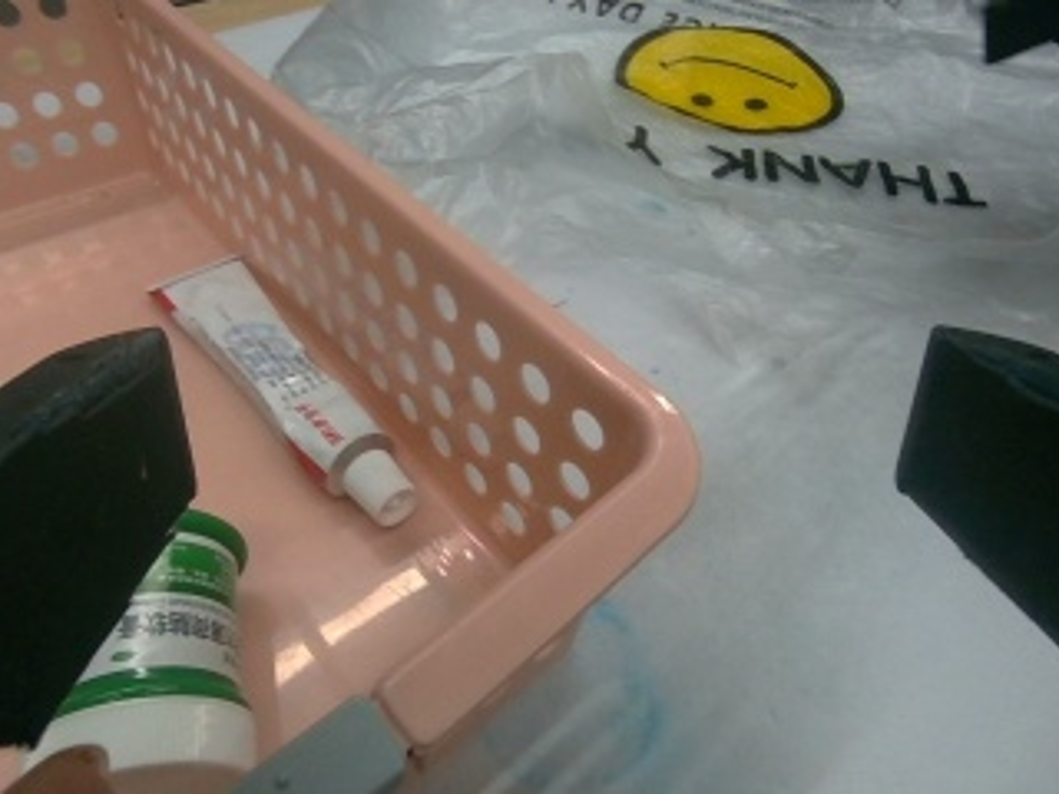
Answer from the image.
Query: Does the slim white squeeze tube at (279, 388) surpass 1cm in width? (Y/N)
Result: Y
